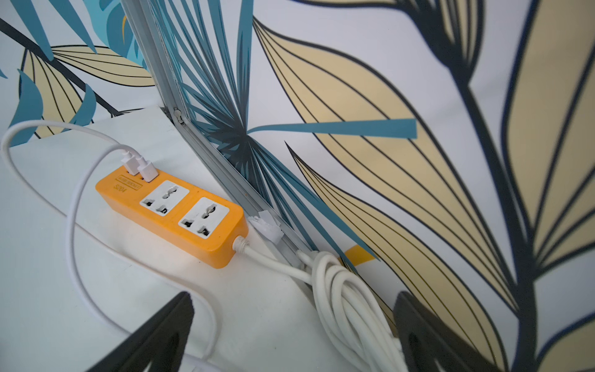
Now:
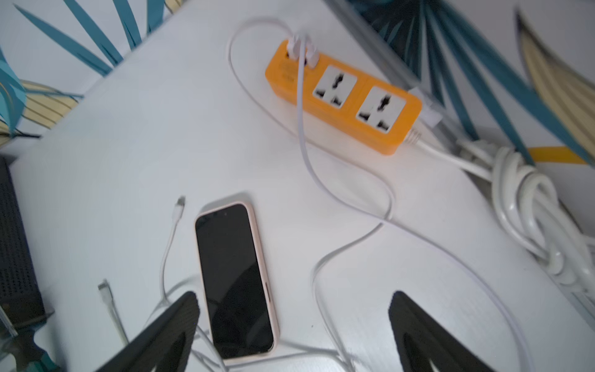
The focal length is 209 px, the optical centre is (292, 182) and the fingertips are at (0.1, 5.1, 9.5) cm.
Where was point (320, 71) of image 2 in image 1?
[155, 184]
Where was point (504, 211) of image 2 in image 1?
[323, 317]
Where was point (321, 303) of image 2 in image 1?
out of view
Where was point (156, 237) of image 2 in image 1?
out of view
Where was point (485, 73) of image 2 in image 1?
[300, 196]
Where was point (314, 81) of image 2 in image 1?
[145, 192]
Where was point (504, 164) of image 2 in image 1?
[317, 264]
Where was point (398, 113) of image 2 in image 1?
[221, 220]
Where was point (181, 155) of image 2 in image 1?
out of view
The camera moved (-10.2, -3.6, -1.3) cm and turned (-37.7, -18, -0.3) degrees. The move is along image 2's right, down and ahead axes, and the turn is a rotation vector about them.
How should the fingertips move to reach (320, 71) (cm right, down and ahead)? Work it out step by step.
Match in image 1: (155, 184)
Lens distortion: small
Corrected for the turn = (155, 184) rotated by (37.7, 18, 0.3) degrees = (217, 35)
Disparity in x = 217 - 320 = -103 px
Pixels from centre = 217 - 292 = -75 px
Depth = (focal length × move right - pixels from centre × move ahead) / disparity = (209 × (-10.2) - (-75) × (-1.3)) / (-103) = (-2131.8 - 97.5) / (-103) = -2229.3 / (-103) = 21.6 cm
Right of the camera ≈ 2.9 cm
Down from the camera ≈ -10.8 cm
Offset = (right, down, depth) - fingertips = (2.9, -10.8, 21.6) - (0.1, 5.1, 9.5) = (2.8, -15.9, 12.1) cm
Would closing now pinch that exact spot? no
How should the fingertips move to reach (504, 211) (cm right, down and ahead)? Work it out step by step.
Match in image 1: (323, 317)
Lens distortion: small
Corrected for the turn = (323, 317) rotated by (37.7, 18, 0.3) degrees = (386, 168)
Disparity in x = 386 - 504 = -118 px
Pixels from centre = 386 - 292 = 94 px
Depth = (focal length × move right - pixels from centre × move ahead) / disparity = (209 × (-10.2) - 94 × (-1.3)) / (-118) = (-2131.8 - (-122.2)) / (-118) = -2009.6 / (-118) = 17.0 cm
Right of the camera ≈ 17.3 cm
Down from the camera ≈ 2.2 cm
Offset = (right, down, depth) - fingertips = (17.3, 2.2, 17.0) - (0.1, 5.1, 9.5) = (17.2, -2.9, 7.5) cm
Would closing now pinch that exact spot? no
